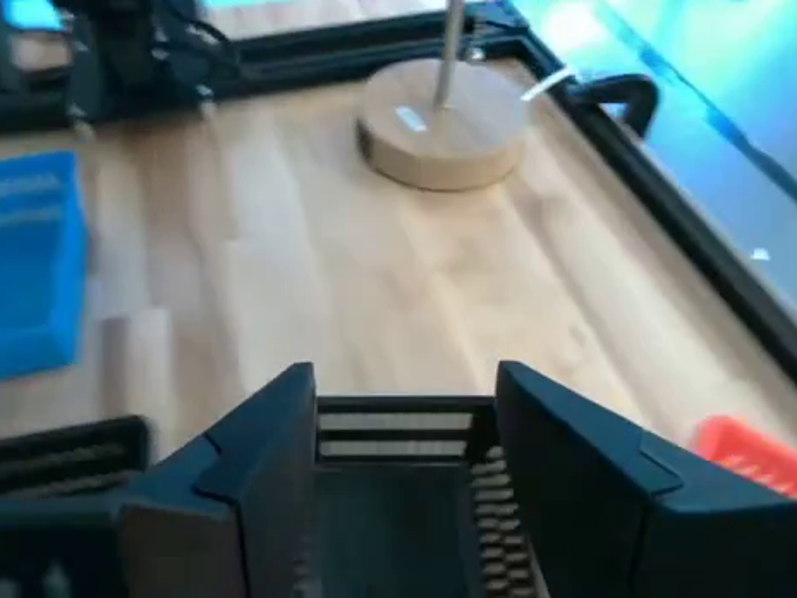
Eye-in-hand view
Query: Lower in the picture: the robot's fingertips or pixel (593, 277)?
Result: The robot's fingertips are lower in the picture.
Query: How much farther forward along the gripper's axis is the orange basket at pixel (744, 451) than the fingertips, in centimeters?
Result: Approx. 12.4 centimeters.
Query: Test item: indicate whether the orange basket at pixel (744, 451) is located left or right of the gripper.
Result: Easy: right.
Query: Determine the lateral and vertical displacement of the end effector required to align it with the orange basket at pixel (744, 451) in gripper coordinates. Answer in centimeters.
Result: You'd move 17.2 centimeters right and 10.7 centimeters down.
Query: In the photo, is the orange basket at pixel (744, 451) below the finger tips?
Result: Yes.
